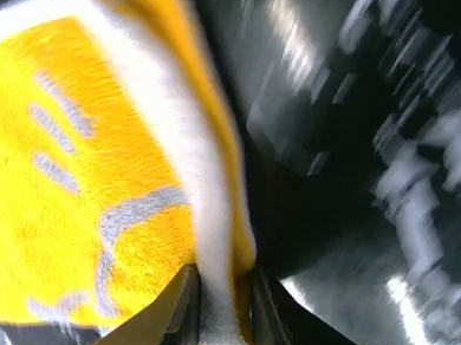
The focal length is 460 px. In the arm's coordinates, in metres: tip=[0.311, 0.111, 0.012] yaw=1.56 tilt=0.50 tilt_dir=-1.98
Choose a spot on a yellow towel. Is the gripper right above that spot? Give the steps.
Yellow towel: at (45, 156)
Going straight down, the gripper lands at: (225, 274)
Offset right in the picture ≈ -0.057 m
Offset up in the picture ≈ 0.033 m
Picture right, in the arm's axes = (cos(yaw), sin(yaw)) = (cos(1.56), sin(1.56)) = (0.011, 1.000)
Picture up, in the arm's axes = (-sin(yaw), cos(yaw)) = (-1.000, 0.011)
Move = offset right × picture right + offset up × picture up = -0.057 × (0.011, 1.000) + 0.033 × (-1.000, 0.011) = (-0.034, -0.057) m
Target = tip + move = (0.311, 0.111) + (-0.034, -0.057) = (0.277, 0.054) m
Distance to move = √((-0.034)² + (-0.057)²) = 0.066 m
Lined up (within 0.02 m)? 0.066 ≥ 0.02, so no
